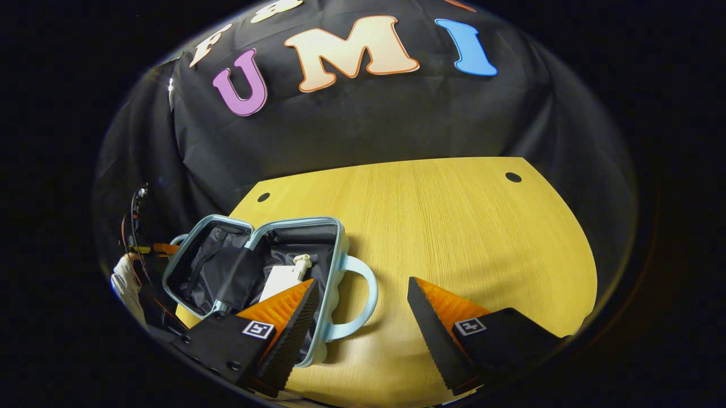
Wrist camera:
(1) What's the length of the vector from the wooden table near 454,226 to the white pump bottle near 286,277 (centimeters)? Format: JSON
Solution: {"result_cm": 35.9}
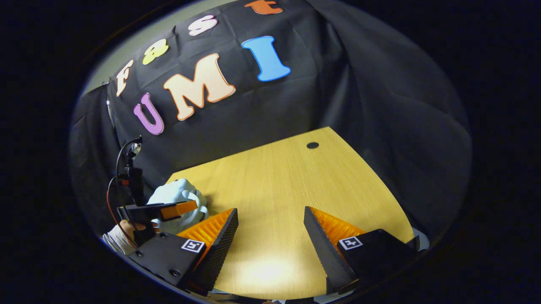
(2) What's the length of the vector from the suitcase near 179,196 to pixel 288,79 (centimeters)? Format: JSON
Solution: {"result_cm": 67.9}
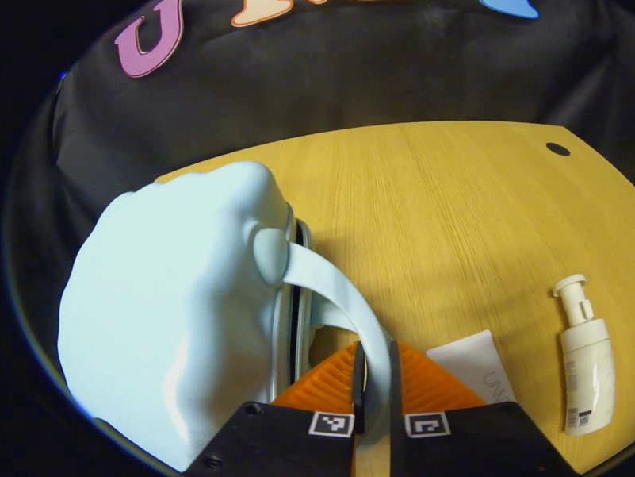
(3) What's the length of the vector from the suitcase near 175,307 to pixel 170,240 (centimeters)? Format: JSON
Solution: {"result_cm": 4.5}
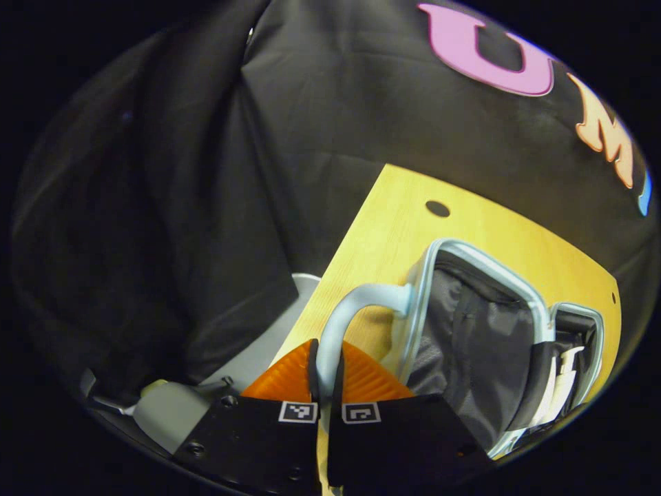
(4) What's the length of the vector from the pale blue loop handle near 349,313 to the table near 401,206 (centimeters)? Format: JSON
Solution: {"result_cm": 32.8}
